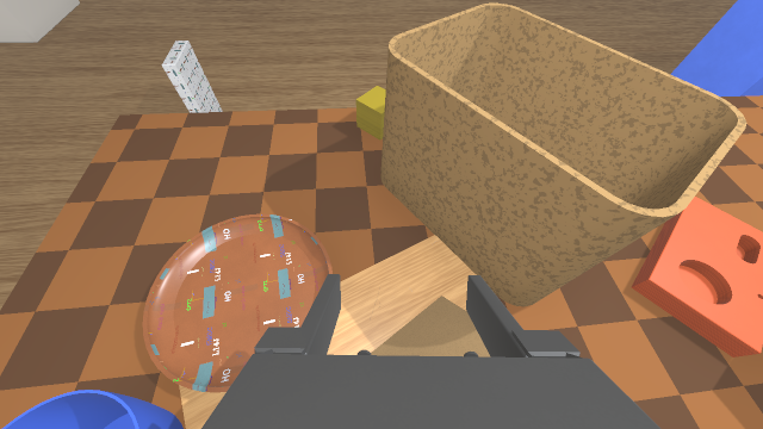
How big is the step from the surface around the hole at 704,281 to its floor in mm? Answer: approximately 13 mm
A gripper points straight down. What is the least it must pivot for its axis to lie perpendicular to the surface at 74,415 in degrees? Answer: approximately 83 deg
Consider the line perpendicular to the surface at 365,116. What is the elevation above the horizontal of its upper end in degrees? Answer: approximately 0 deg
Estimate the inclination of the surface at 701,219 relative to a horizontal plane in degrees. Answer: approximately 0 deg
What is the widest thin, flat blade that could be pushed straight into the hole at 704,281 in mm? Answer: approximately 42 mm
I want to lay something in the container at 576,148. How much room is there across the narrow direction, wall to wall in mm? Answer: approximately 141 mm
